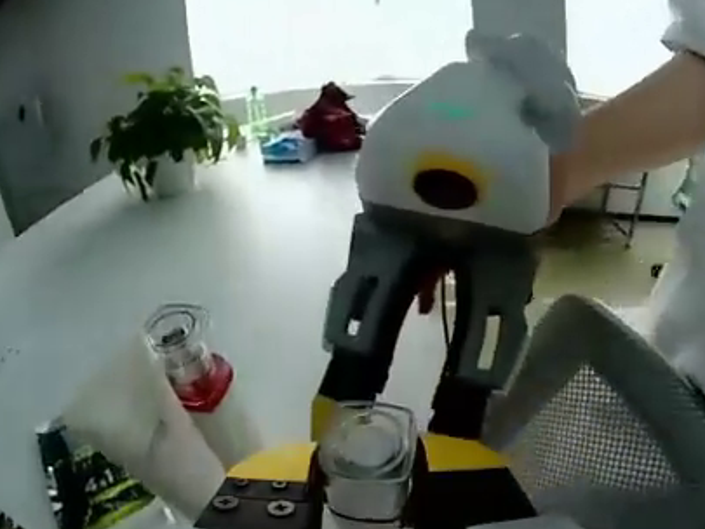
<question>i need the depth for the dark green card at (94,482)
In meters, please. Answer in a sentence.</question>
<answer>Along the camera's viewing axis, the dark green card at (94,482) is 0.228 m out.</answer>
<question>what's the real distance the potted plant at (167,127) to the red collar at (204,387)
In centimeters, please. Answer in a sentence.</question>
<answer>Between the potted plant at (167,127) and the red collar at (204,387), the distance is 78.1 cm.</answer>
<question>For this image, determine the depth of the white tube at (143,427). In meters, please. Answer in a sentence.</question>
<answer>Measured from the camera, the white tube at (143,427) is 0.132 m away.</answer>
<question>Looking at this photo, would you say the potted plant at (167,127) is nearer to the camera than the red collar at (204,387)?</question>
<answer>No.</answer>
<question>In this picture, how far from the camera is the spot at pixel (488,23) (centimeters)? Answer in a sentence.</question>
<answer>Along the camera's viewing axis, the spot at pixel (488,23) is 176.8 cm out.</answer>
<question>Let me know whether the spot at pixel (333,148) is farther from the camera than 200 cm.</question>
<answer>No.</answer>
